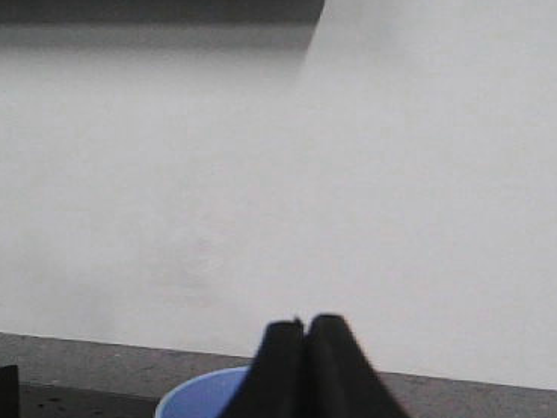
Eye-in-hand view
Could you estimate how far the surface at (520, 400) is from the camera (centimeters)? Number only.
55.3
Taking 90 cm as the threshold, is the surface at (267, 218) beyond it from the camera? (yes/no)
no
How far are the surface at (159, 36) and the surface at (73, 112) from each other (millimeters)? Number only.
103
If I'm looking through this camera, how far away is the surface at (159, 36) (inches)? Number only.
23.8
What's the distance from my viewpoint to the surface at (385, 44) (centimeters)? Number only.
55.2
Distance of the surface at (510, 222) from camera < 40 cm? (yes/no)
no
